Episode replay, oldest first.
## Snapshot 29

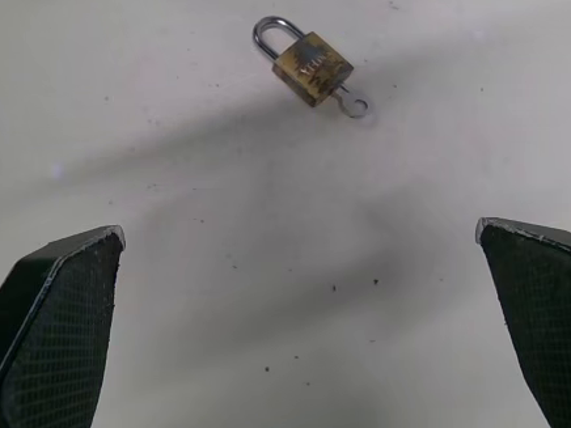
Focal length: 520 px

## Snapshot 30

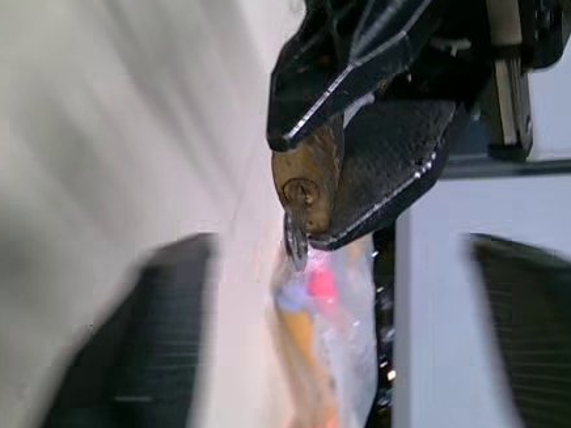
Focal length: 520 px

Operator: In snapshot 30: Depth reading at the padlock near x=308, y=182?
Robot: about 4 in
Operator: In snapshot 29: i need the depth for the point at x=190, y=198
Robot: about 7 in
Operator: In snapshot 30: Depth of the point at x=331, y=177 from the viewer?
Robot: about 5 in
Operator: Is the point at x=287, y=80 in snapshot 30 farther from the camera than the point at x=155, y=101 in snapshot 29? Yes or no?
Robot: no
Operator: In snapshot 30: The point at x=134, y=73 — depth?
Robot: about 8 in
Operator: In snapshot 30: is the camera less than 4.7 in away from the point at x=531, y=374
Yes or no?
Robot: yes
